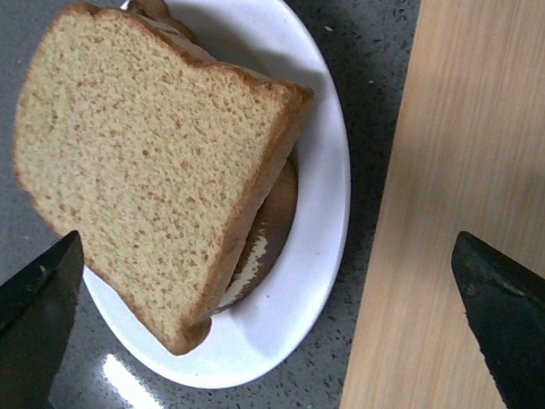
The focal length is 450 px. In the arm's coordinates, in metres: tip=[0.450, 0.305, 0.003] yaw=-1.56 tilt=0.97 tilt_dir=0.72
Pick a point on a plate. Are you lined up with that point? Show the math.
Plate: at (241, 23)
Where the gripper would land if lowered straight down: (400, 233)
Gap right in the image ≈ -0.053 m
Gap up in the image ≈ 0.085 m
Image right, in the arm's axes = (cos(yaw), sin(yaw)) = (cos(-1.56), sin(-1.56)) = (0.011, -1.000)
Image up, in the arm's axes = (-sin(yaw), cos(yaw)) = (1.000, 0.011)
Move = gap right · image right + gap up · image up = -0.053 · (0.011, -1.000) + 0.085 · (1.000, 0.011) = (0.084, 0.054) m
Target = tip + move = (0.450, 0.305) + (0.084, 0.054) = (0.534, 0.359) m
Length of the move = √(0.084² + 0.054²) = 0.100 m
Lined up (within 0.02 m)? 0.100 ≥ 0.02, so no
